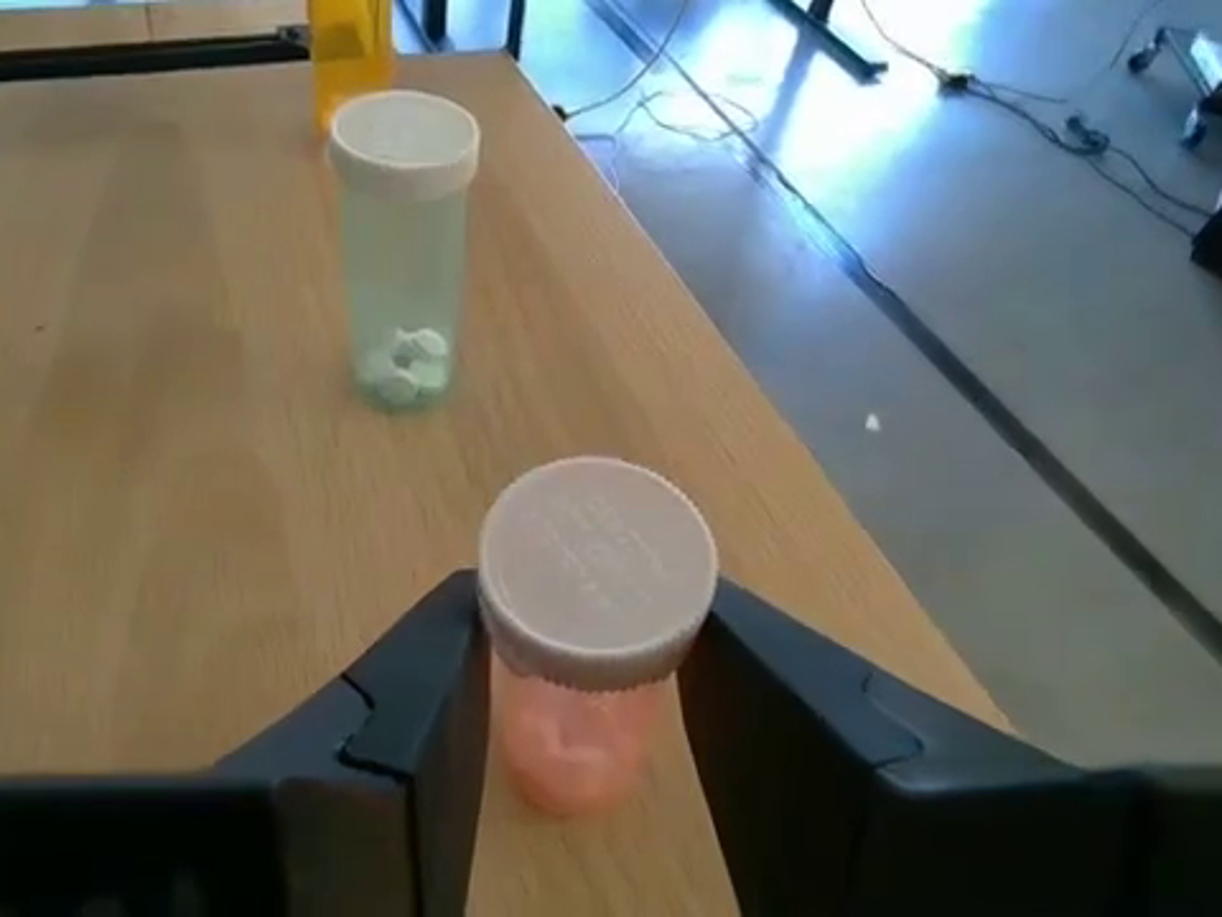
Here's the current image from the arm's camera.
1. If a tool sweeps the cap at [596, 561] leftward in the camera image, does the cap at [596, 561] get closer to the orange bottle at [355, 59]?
Yes.
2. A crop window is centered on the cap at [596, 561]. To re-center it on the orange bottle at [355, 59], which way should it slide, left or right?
Left.
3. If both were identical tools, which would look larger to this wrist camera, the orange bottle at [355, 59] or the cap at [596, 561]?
The cap.
